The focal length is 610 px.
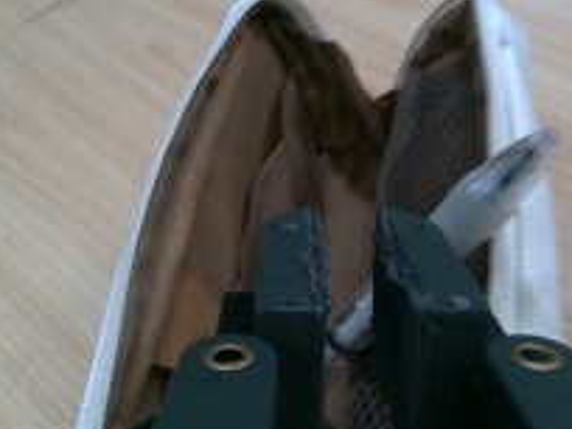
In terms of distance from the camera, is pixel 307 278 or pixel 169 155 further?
pixel 169 155

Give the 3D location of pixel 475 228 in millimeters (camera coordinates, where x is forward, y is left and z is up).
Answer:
(98, -31, -2)

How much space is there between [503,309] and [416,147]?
0.396 ft

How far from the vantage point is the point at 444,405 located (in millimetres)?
75

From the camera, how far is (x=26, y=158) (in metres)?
0.315

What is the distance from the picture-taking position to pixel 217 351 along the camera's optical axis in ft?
0.233

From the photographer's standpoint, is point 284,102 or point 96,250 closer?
point 284,102

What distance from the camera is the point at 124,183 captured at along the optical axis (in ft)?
0.971

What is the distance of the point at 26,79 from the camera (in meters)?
0.355

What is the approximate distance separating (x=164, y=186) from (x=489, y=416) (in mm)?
104

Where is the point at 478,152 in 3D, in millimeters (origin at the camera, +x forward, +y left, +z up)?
(160, -51, 16)

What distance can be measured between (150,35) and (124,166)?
0.348 ft

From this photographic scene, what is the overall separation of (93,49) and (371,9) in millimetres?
166

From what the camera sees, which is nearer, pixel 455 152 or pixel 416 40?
pixel 455 152

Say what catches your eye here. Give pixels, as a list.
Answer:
- clear pen [489,186]

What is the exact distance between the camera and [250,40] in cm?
20.4

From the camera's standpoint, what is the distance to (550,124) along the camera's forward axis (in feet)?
0.939

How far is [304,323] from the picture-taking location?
76 mm
